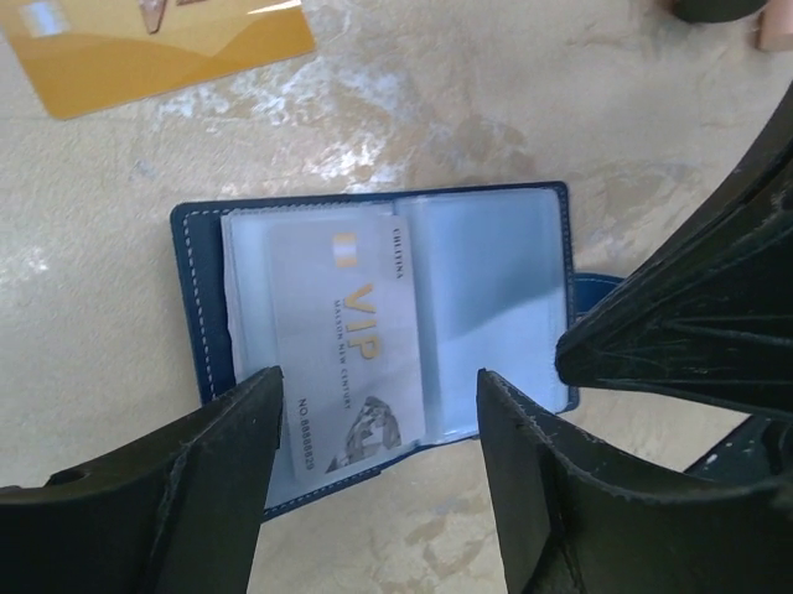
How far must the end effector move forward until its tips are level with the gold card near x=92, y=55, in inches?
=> 2.7 inches
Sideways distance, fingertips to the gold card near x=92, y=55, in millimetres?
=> left 83 millimetres
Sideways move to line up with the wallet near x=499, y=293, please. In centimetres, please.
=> right 4.7 centimetres
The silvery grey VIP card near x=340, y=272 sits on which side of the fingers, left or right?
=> left
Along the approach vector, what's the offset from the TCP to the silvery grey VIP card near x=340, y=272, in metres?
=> 0.035 metres
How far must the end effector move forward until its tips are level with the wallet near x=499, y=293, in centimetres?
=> 5.0 centimetres
